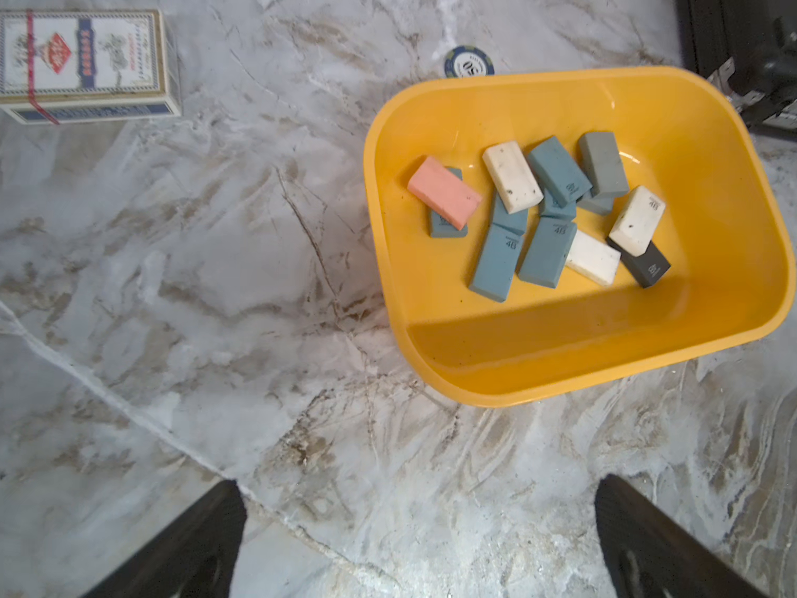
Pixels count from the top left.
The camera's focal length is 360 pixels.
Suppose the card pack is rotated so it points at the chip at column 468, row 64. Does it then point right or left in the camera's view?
right
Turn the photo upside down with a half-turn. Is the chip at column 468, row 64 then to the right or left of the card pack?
left
